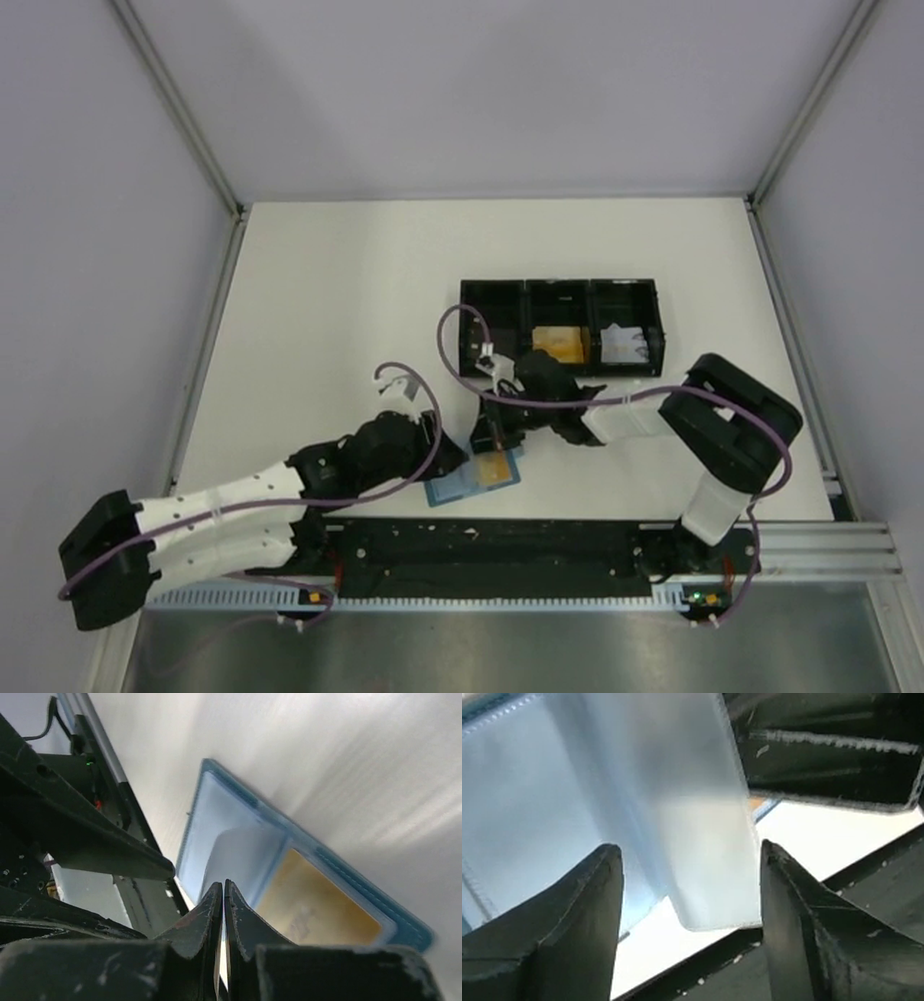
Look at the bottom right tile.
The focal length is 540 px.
Lining my fingers up with the card holder seen at 501,828 takes a sideways move of 60 mm left.
The forward distance from the fingertips along the tool axis to the card holder seen at 501,828 is 17 mm.
